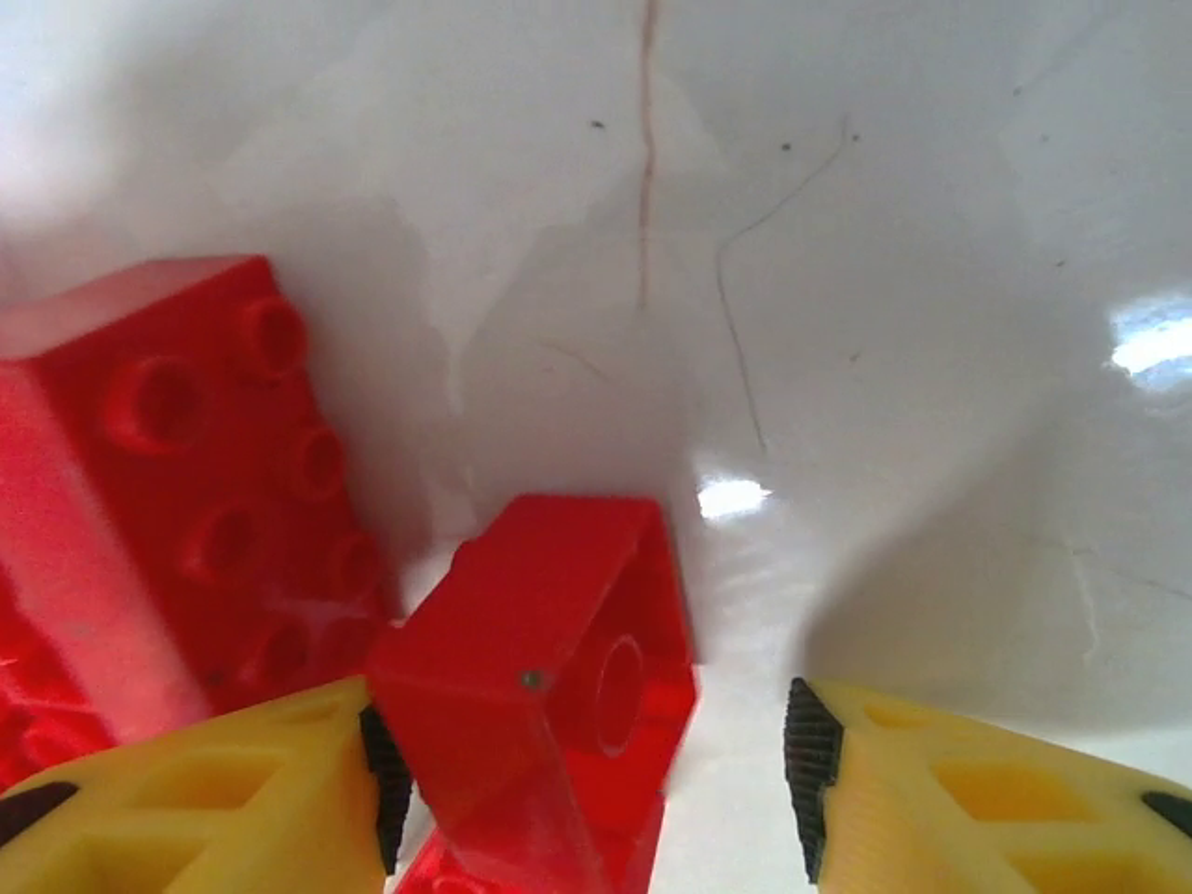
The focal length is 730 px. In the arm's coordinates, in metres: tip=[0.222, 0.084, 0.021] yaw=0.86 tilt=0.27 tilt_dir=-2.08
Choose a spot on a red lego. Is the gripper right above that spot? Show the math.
Red lego: at (535, 688)
Going straight down, the gripper lands at: (603, 708)
Error right in the image: about 0.000 m
Error up in the image: about 0.026 m
Image right, in the arm's axes = (cos(yaw), sin(yaw)) = (cos(0.86), sin(0.86)) = (0.652, 0.758)
Image up, in the arm's axes = (-sin(yaw), cos(yaw)) = (-0.758, 0.652)
Move = error right * image right + error up * image up = 0.000 * (0.652, 0.758) + 0.026 * (-0.758, 0.652) = (-0.020, 0.017) m
New position = tip + move = (0.222, 0.084) + (-0.020, 0.017) = (0.202, 0.101) m
Length of the move = sqrt((-0.020)^2 + 0.017^2) = 0.026 m
Lined up (within 0.02 m)? 0.026 >= 0.02, so no
